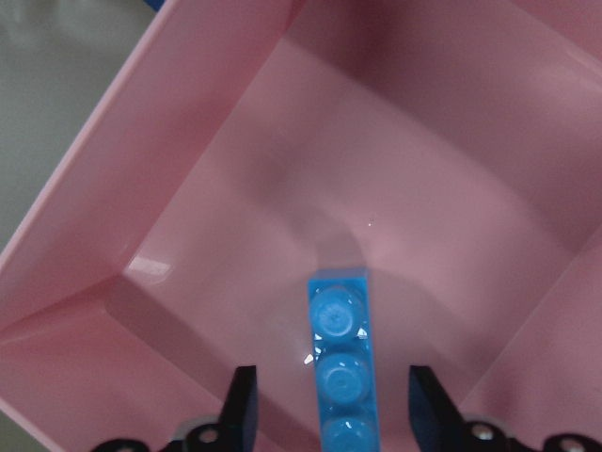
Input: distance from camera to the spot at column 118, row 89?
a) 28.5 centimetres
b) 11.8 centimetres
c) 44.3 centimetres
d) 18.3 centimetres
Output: d
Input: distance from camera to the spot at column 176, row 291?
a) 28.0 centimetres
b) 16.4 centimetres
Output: a
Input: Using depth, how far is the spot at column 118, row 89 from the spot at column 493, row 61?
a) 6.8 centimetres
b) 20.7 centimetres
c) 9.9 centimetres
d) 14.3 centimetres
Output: b
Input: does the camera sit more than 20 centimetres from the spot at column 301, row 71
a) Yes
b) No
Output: a
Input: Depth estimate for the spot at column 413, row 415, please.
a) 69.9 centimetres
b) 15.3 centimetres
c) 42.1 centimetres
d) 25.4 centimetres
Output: b
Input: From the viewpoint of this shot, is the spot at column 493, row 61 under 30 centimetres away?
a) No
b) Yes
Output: b
